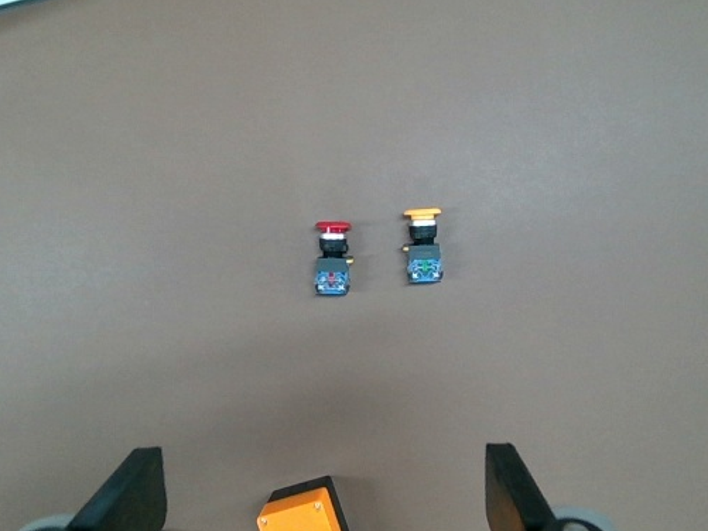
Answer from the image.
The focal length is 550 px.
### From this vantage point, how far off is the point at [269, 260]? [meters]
0.613 m.

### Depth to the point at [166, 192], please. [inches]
24.5 in.

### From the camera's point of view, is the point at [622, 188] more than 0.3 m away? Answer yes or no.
Yes.

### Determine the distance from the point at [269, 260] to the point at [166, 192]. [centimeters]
14.2 cm.

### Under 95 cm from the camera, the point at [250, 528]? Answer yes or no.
Yes.

